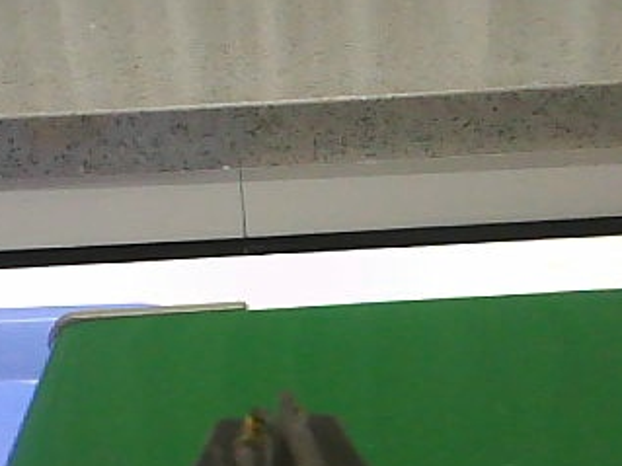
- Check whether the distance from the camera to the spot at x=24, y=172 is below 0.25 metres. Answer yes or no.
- no
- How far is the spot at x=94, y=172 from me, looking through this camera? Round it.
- 0.53 metres
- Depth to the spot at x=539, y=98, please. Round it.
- 0.52 metres
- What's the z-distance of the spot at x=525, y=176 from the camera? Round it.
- 0.55 metres
